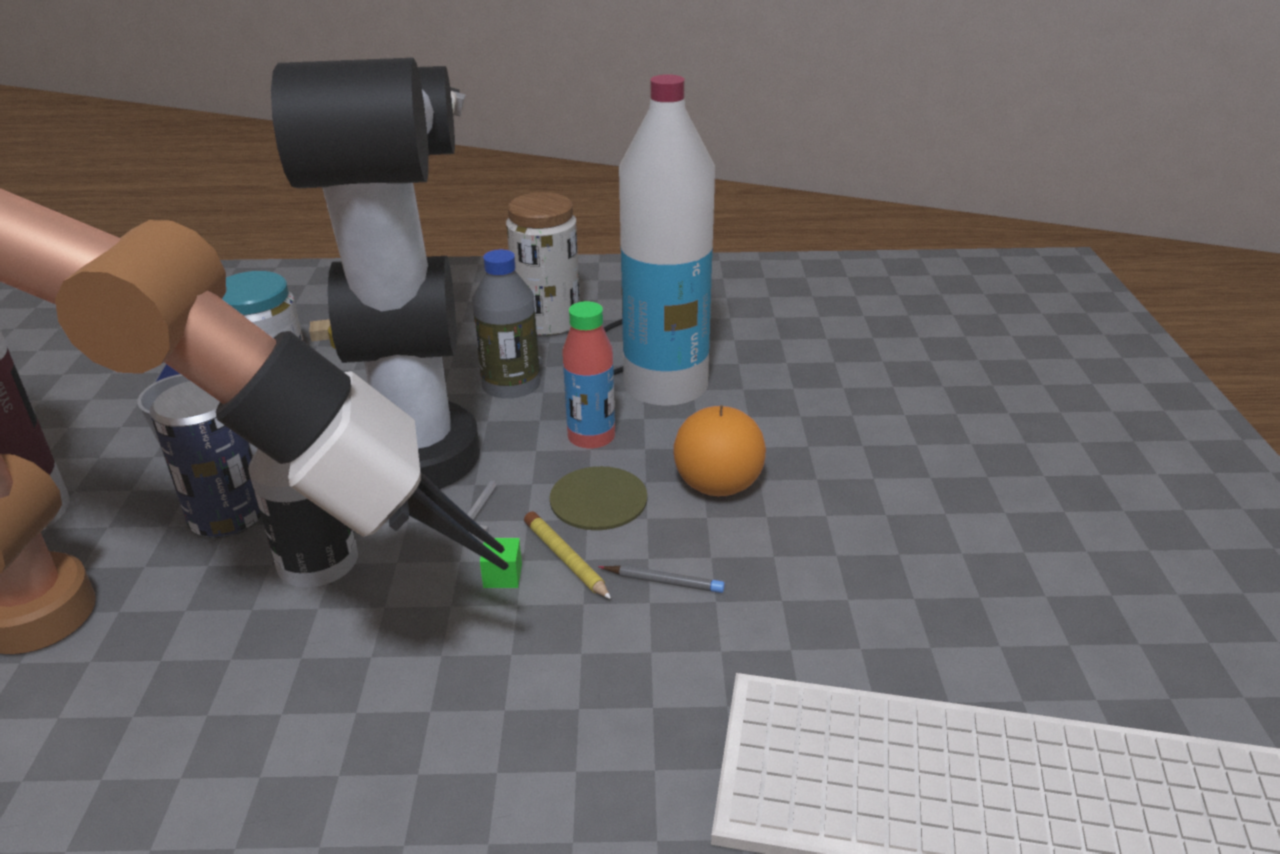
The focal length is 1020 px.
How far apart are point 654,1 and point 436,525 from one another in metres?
3.061

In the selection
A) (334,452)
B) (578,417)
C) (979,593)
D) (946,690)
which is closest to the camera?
(334,452)

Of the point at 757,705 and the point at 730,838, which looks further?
the point at 757,705

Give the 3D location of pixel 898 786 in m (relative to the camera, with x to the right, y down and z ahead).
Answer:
(0.161, 0.224, 0.635)

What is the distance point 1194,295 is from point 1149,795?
8.447 ft

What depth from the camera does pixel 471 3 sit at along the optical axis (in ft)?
11.746

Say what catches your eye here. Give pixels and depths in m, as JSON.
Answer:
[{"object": "block", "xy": [319, 330], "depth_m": 1.139}, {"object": "marker", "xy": [566, 554], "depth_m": 0.825}]

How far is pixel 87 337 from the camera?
1.826 ft

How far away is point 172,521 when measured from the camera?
0.883 metres

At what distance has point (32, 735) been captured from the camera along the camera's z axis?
695 millimetres

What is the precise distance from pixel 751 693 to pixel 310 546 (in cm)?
35.7

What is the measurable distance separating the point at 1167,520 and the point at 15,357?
3.857 feet

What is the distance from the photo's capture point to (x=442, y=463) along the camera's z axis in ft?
2.954

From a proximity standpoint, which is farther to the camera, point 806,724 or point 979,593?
point 979,593

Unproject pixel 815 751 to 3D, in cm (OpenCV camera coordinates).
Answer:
(11.3, 20.9, 65.7)

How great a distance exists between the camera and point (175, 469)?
82.4 cm

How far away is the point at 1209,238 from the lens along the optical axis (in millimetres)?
3088

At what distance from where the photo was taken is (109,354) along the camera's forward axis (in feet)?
1.841
